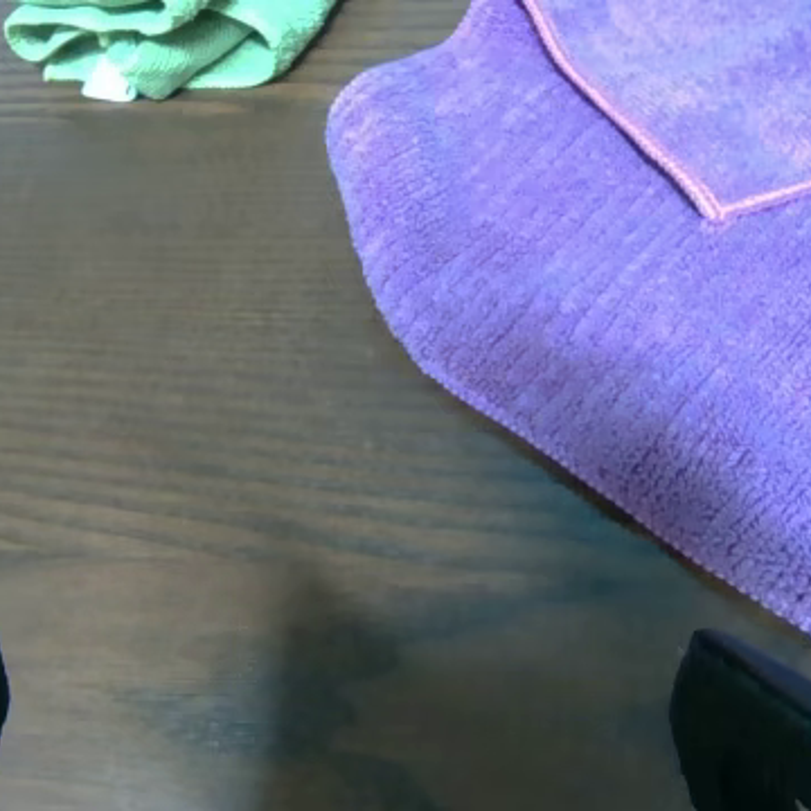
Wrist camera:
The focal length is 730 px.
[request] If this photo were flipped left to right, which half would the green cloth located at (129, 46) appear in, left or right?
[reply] Right.
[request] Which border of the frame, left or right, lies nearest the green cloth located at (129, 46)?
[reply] Left.
